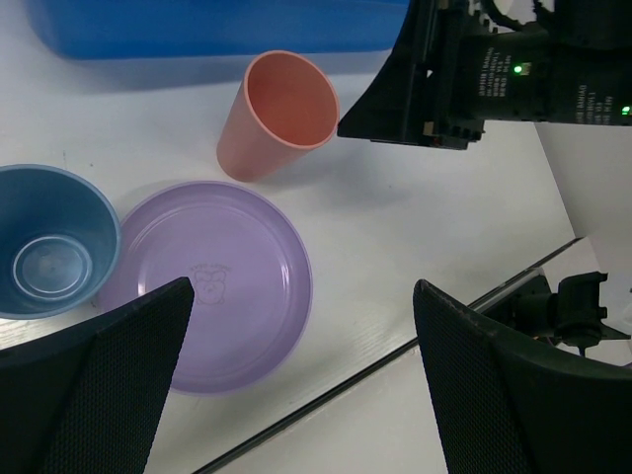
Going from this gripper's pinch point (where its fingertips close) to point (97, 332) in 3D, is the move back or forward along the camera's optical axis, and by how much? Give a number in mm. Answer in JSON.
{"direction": "back", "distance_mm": 60}

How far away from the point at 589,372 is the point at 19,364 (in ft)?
0.312

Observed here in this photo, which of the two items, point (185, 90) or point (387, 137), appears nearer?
point (387, 137)

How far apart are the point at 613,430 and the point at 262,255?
373 mm

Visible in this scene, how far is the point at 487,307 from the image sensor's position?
0.565 metres

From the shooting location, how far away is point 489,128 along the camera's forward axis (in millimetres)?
666

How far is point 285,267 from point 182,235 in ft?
0.369

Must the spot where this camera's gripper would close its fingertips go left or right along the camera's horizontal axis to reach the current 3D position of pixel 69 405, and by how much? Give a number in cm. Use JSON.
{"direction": "left", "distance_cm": 4.2}

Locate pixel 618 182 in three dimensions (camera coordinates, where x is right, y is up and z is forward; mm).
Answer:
(540, 104, 683)

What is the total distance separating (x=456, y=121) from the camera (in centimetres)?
27.2

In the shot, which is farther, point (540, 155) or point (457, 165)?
point (540, 155)

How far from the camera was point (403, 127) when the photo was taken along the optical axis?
0.910 ft

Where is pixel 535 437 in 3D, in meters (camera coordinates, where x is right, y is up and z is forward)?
(0.037, -0.033, 0.065)

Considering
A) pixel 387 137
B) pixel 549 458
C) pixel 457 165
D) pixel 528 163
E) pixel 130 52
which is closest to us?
pixel 549 458

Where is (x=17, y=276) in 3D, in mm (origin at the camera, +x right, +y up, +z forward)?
(-236, -28, 303)

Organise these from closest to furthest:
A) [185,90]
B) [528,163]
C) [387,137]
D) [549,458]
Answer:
[549,458] < [387,137] < [185,90] < [528,163]

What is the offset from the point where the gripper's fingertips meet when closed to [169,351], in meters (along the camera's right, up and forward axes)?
(-0.041, -0.019, -0.025)

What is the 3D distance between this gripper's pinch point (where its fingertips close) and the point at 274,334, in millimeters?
265

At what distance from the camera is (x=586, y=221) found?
74.3 cm

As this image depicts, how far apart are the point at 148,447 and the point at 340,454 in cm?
35.1

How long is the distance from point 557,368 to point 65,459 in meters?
0.095

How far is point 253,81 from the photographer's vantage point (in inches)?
12.83

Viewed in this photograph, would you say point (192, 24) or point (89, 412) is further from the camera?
point (192, 24)

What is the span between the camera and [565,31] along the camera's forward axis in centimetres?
20.0

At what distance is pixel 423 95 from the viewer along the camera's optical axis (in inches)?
10.72

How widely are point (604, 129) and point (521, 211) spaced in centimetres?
21.0

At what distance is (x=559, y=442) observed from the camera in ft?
0.199
